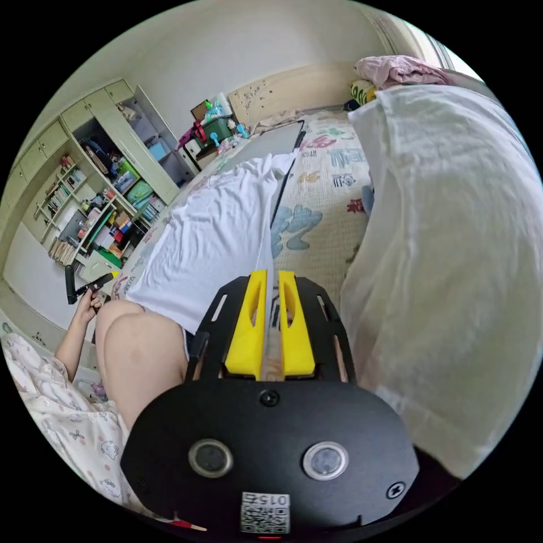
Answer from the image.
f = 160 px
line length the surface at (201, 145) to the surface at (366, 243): 458.5 cm
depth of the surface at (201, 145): 297.1 cm
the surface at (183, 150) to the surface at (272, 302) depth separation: 250.8 cm
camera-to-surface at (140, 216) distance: 340.6 cm
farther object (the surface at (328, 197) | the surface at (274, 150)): the surface at (274, 150)
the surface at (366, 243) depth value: 23.9 cm
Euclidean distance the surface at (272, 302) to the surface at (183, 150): 464.5 cm
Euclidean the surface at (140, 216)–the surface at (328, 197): 492.2 cm
